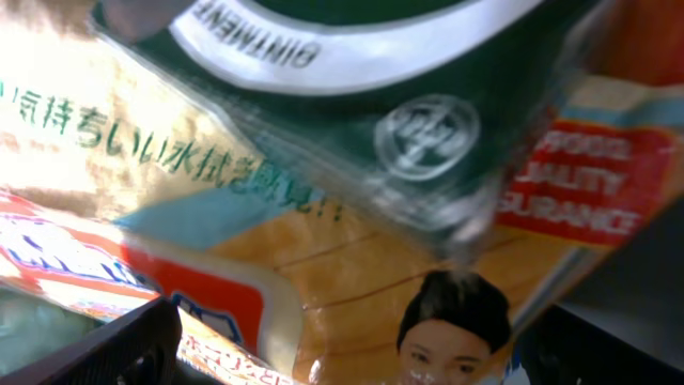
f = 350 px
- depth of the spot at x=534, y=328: 0.085 m
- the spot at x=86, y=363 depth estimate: 0.063 m
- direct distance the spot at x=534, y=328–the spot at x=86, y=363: 0.097 m
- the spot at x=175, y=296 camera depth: 0.096 m
